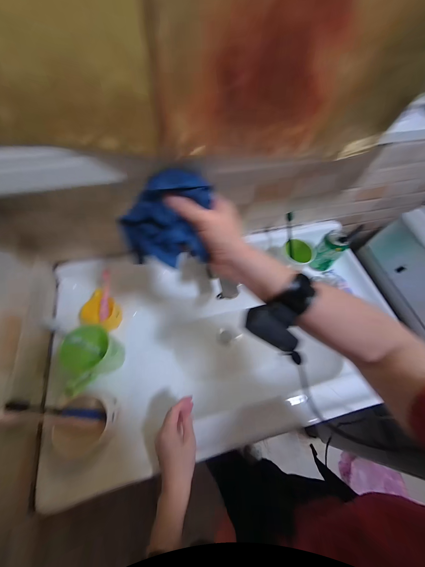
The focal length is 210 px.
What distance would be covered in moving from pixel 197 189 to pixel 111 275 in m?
0.342

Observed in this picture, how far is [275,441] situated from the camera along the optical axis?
1006 mm

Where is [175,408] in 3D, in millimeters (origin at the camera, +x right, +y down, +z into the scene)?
(-65, 222, 365)

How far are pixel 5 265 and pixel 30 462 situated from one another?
331mm

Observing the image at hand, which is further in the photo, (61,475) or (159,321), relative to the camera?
(159,321)

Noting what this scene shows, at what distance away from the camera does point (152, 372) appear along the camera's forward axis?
1.741 ft

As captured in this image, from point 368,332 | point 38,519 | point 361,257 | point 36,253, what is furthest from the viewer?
point 361,257

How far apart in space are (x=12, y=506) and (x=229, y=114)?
679 mm

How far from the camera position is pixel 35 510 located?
1.050 ft

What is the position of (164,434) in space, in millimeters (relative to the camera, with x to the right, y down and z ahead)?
(-77, 245, 333)

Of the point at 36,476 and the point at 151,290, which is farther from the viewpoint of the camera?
the point at 151,290

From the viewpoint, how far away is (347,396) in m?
0.442

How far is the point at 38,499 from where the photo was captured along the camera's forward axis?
327 millimetres

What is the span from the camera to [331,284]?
53.3 centimetres

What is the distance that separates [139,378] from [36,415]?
192 millimetres

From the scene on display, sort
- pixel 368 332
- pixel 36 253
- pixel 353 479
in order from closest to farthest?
pixel 368 332 → pixel 36 253 → pixel 353 479

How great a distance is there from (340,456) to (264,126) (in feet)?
4.821

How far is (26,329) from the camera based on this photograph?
0.380 metres

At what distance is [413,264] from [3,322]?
82.0 cm

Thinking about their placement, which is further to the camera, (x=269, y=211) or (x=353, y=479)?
(x=353, y=479)

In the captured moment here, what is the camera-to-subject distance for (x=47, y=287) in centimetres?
45.8

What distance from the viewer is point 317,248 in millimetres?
570

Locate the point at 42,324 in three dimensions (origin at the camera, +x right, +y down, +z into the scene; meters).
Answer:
(-0.348, 0.084, 0.420)
